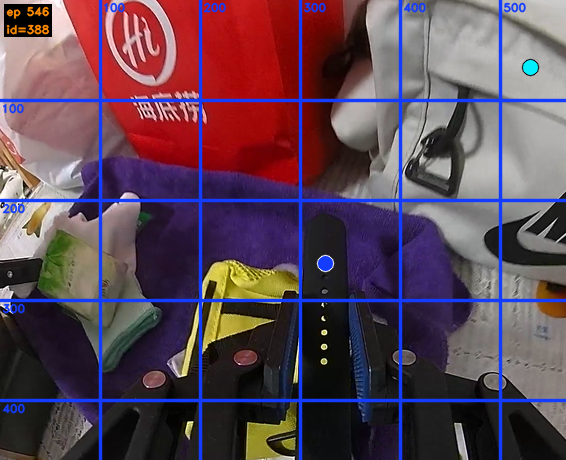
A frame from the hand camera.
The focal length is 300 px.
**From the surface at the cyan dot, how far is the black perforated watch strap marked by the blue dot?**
142mm

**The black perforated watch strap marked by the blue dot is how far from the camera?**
132mm

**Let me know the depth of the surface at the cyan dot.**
91mm

